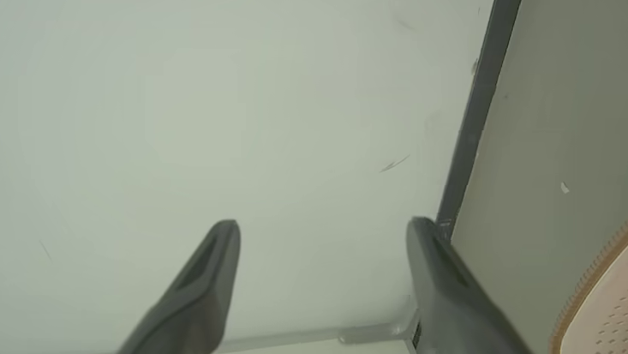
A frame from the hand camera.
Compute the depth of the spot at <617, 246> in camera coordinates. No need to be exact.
362 mm

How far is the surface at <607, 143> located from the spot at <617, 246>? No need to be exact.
254 mm

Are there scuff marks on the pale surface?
Yes, a few small ones.

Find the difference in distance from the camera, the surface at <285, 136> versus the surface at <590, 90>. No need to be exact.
187 mm

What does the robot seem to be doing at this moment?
Unclear; the empty gripper faces a pale surface.

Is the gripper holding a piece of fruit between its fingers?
No, there is nothing between the gripper's fingers.

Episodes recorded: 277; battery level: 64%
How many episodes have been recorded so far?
So far, 277 episodes have been recorded.

